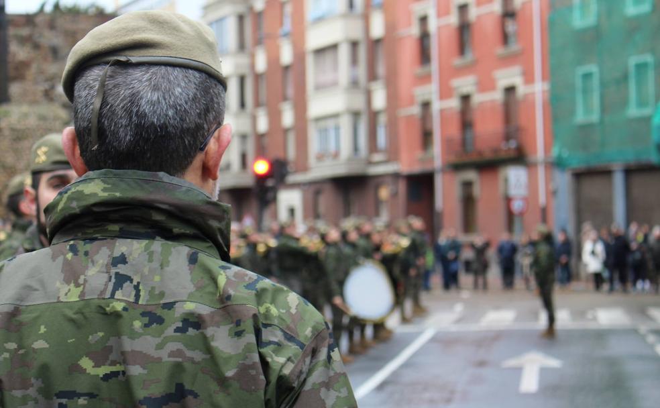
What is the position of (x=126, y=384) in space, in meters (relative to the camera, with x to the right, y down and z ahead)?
(-0.36, 0.32, 1.73)

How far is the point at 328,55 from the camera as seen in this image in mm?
43406

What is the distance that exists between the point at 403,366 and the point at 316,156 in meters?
30.8

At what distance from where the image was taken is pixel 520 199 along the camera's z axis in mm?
29375

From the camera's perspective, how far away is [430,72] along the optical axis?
38.7 m

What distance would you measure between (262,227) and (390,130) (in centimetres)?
2383

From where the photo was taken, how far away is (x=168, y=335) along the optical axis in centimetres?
175

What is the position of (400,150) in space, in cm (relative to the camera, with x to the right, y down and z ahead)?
(291, -222, 4025)

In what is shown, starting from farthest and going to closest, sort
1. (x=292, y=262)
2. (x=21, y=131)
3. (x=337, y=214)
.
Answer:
(x=337, y=214)
(x=21, y=131)
(x=292, y=262)

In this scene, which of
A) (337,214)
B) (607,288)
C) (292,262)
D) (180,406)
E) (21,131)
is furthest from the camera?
(337,214)

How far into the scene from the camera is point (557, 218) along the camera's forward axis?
33.0 metres

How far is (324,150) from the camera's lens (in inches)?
1729

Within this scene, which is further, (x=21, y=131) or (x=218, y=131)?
(x=21, y=131)

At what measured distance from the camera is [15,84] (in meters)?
24.8

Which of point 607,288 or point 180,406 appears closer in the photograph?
point 180,406

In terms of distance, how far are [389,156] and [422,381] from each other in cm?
2907

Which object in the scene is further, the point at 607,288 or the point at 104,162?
the point at 607,288

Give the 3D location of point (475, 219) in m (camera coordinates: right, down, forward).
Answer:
(5.60, 0.58, 37.34)

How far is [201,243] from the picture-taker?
1.87 meters

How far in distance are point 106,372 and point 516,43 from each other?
34.6m

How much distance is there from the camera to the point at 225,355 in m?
1.72

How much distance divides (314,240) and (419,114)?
78.3ft

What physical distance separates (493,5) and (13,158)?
19267 millimetres
